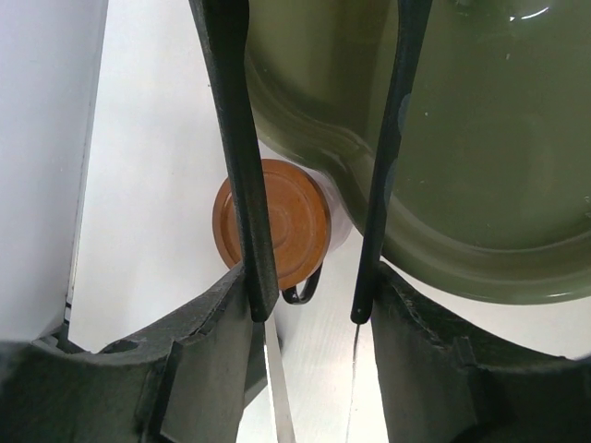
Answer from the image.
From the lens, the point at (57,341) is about 0.680m away.
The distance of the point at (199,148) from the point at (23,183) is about 0.293m.
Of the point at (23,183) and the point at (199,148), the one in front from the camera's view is the point at (199,148).
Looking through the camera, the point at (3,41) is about 0.503m away.
